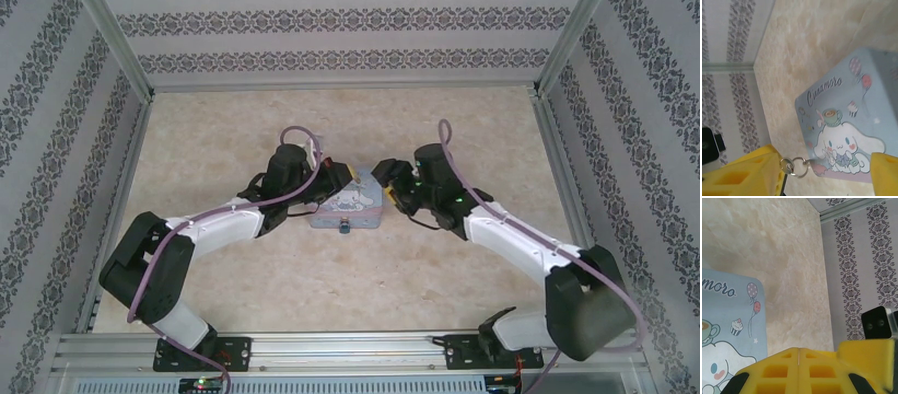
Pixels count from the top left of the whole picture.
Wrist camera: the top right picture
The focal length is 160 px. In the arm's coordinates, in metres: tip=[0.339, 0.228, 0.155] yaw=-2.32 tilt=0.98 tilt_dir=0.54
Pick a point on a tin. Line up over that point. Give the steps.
Tin: at (868, 114)
Going straight down, the gripper lands at: (893, 131)
Gap right in the image: about -0.026 m
Gap up in the image: about 0.009 m
Image right, in the arm's axes = (cos(yaw), sin(yaw)) = (cos(-2.32), sin(-2.32)) = (-0.681, -0.732)
Image up, in the arm's axes = (-sin(yaw), cos(yaw)) = (0.732, -0.681)
Move = gap right * image right + gap up * image up = -0.026 * (-0.681, -0.732) + 0.009 * (0.732, -0.681) = (0.024, 0.013) m
New position = tip + move = (0.339, 0.228) + (0.024, 0.013) = (0.363, 0.241) m
Distance to move = sqrt(0.024^2 + 0.013^2) = 0.027 m
Lined up already (within 0.02 m)? 0.027 >= 0.02, so no
